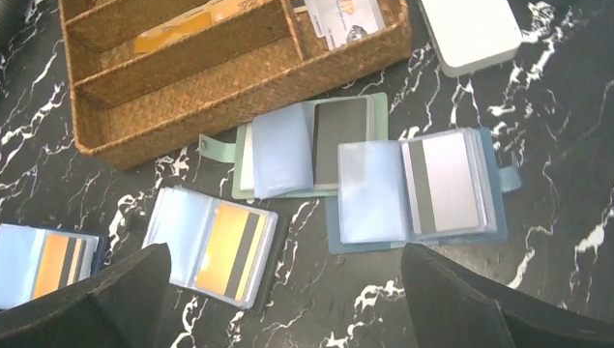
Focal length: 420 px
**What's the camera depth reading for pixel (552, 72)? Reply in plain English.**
From the lens, pixel (552, 72) is about 39.9 centimetres away.

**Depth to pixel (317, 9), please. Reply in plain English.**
Along the camera's viewing axis, pixel (317, 9) is 46.7 centimetres out.

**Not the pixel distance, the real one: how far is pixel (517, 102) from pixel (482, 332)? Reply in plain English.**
The 3D distance between pixel (517, 102) and pixel (482, 332) comes to 36.3 centimetres.

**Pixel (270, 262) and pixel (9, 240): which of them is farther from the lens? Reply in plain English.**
Of pixel (270, 262) and pixel (9, 240), the one with the larger depth is pixel (9, 240).

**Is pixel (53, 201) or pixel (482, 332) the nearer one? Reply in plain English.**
When pixel (53, 201) and pixel (482, 332) are compared by distance to the camera, the closer is pixel (482, 332).

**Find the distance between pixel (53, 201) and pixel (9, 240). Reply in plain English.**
From pixel (53, 201) to pixel (9, 240) it is 6.6 centimetres.

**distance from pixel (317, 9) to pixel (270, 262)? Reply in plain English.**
Going straight from pixel (317, 9) to pixel (270, 262) covers 27.6 centimetres.

